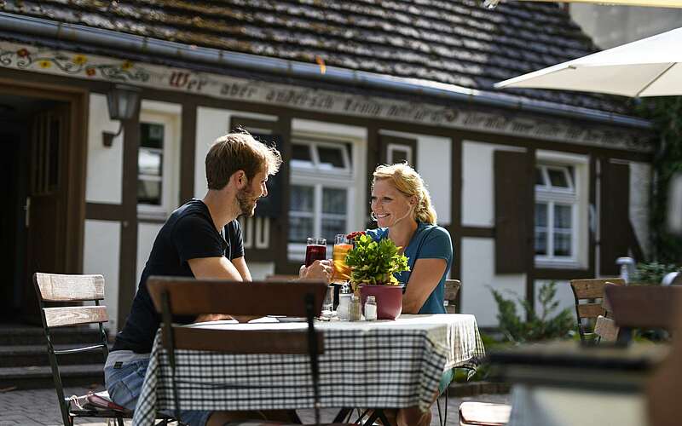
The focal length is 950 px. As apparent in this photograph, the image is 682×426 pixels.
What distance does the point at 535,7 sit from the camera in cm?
1374

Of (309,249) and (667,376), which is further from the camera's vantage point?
(309,249)

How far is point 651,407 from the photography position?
67.7 inches

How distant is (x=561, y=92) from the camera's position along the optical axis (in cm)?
1250

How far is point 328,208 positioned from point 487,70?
281 centimetres

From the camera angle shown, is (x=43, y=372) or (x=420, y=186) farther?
(x=43, y=372)

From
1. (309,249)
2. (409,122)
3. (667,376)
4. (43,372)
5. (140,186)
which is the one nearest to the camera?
(667,376)

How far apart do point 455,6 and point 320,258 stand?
8.91 meters

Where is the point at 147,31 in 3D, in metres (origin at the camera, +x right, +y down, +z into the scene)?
(-1.87, -1.75, 9.16)

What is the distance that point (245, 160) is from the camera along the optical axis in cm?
393

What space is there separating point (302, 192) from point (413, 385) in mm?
7797

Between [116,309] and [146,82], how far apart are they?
223 centimetres

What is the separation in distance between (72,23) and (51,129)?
1258mm

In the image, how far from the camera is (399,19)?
11539 mm

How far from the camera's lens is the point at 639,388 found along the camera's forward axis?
1.75m

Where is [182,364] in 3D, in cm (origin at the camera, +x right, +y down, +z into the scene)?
(-50, 48, 303)

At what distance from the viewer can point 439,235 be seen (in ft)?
14.8

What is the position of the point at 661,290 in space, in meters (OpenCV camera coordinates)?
(0.90, 0.22, 2.68)

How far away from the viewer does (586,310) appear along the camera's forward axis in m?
5.22

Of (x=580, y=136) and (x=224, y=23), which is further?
(x=580, y=136)

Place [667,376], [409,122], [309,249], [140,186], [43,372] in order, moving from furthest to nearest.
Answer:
[409,122], [140,186], [43,372], [309,249], [667,376]

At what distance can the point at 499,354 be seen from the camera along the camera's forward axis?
6.21ft

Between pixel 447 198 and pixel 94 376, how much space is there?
5133 mm
